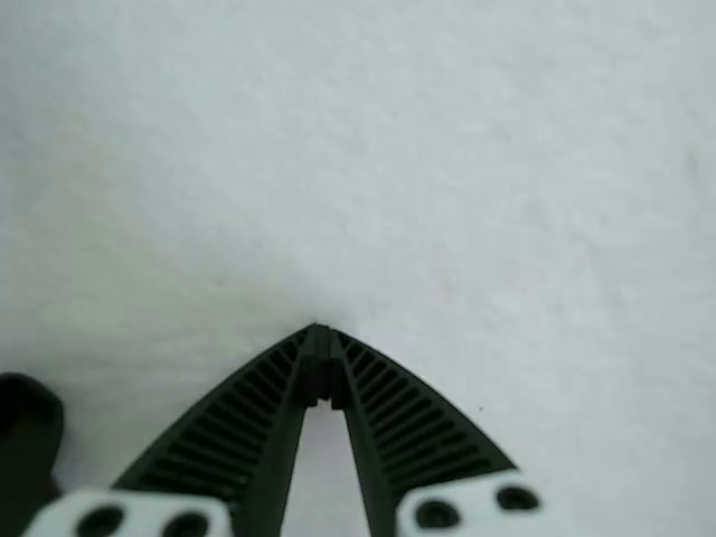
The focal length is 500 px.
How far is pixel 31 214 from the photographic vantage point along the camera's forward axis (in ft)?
0.40

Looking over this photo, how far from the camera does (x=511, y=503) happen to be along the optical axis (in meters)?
0.08

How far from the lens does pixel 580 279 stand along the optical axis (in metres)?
0.12

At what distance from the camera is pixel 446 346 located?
0.401 ft

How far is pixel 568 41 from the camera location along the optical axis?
10.8cm

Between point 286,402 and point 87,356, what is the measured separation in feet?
0.20

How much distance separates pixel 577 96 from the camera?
110 millimetres

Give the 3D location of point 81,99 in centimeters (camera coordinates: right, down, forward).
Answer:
(-6.3, -3.9, 11.6)

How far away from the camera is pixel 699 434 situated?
12.4cm

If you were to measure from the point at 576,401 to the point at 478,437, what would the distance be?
4.7 centimetres

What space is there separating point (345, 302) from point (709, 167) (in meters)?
0.09

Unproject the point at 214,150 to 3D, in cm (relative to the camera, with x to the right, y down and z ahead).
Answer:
(-3.3, -2.7, 11.6)

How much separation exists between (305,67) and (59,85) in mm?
56

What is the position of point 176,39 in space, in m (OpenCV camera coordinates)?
(-0.040, -0.051, 0.112)

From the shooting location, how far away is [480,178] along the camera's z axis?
4.50 inches

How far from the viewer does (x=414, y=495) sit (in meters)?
0.08

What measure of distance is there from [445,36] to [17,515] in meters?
0.14

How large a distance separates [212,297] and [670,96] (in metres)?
0.11
